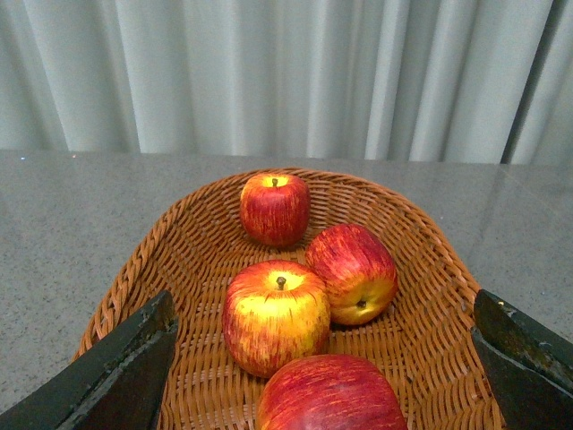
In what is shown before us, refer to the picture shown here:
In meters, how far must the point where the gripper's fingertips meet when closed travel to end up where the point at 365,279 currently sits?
0.155

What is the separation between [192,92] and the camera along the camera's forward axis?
2.016ft

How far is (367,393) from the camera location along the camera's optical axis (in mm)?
157

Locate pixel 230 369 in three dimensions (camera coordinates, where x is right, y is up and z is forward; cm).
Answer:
(-3.7, -10.0, 23.8)

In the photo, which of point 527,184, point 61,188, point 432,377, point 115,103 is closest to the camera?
point 432,377

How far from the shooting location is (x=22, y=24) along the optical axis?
1.834ft

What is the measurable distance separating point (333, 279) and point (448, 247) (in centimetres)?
9.5

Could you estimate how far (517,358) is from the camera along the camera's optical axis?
0.080 m

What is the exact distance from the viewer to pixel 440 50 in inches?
21.36

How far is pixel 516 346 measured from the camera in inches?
3.16

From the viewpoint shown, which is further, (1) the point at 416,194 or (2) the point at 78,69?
(2) the point at 78,69

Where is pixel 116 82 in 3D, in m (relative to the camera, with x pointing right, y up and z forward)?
(-0.293, 0.237, 0.613)

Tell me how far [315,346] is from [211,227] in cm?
18.3

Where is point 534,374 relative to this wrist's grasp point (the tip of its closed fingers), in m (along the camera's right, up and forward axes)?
(0.044, -0.011, -0.026)

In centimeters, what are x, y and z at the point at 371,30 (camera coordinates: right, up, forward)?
(13.1, 29.2, 54.8)

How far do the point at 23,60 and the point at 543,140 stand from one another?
2.953 ft

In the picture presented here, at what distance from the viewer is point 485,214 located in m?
0.464

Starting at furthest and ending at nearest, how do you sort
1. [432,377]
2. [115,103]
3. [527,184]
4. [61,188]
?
[115,103], [527,184], [61,188], [432,377]

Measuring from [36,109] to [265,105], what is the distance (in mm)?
421

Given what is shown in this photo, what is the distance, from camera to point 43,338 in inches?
10.83

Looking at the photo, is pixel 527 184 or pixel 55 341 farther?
pixel 527 184

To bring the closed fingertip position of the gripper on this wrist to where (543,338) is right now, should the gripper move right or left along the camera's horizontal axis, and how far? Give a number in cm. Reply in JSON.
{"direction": "right", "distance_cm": 4.8}

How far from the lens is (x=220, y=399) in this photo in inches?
8.66

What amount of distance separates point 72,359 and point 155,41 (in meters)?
0.487

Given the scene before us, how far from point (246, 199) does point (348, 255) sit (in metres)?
0.123

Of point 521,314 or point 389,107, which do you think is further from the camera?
point 389,107

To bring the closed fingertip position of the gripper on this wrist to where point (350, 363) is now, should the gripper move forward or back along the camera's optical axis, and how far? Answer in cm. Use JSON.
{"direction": "forward", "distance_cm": 7.1}
